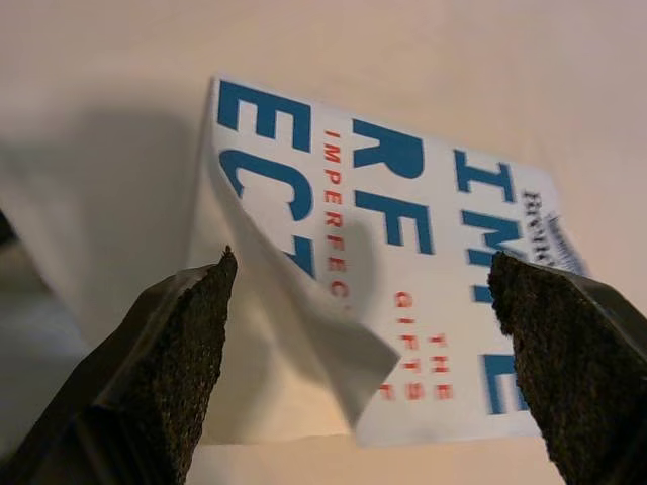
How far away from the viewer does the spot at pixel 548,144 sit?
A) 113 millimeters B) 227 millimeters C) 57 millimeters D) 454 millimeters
B
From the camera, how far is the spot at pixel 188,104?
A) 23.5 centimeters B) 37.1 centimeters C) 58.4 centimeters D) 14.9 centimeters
D
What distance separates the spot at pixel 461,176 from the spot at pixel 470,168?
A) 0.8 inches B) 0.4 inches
B
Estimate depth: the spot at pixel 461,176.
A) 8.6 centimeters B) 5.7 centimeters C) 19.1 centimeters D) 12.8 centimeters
C
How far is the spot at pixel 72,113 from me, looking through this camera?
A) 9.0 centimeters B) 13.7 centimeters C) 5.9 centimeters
B
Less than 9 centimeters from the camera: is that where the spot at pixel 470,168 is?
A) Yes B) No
B
